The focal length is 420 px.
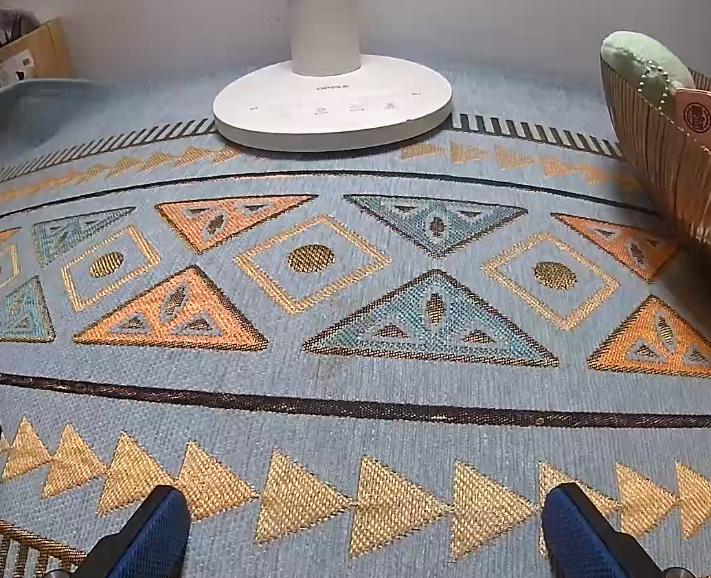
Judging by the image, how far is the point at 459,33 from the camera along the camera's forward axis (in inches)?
12.09

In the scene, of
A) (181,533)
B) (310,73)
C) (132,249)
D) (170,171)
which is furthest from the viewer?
(310,73)

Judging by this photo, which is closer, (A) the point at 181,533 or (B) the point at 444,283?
(A) the point at 181,533

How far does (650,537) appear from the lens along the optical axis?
0.088 metres

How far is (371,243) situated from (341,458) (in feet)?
0.298

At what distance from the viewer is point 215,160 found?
232 mm

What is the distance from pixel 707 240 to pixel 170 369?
210mm

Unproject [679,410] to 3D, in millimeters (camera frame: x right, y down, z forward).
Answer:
(119, 38, 116)

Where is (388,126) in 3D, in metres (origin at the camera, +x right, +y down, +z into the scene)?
(0.017, -0.088, 0.216)

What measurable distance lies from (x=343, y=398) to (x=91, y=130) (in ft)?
1.122

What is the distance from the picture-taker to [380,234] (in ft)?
0.584

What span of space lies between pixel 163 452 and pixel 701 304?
0.231m

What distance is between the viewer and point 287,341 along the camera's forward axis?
14.2cm

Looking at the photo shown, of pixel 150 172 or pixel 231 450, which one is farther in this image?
pixel 150 172

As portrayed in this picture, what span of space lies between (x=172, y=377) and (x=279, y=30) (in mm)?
319

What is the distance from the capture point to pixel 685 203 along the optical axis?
0.128m

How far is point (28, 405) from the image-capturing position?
0.126 m

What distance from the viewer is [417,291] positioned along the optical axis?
155 millimetres

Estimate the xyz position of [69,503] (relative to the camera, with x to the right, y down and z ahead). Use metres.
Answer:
(-0.095, 0.064, 0.101)

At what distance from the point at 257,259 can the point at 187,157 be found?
0.116m

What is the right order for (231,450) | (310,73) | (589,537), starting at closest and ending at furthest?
(589,537), (231,450), (310,73)

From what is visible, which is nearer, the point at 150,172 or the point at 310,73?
the point at 150,172

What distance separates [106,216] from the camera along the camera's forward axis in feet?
0.675
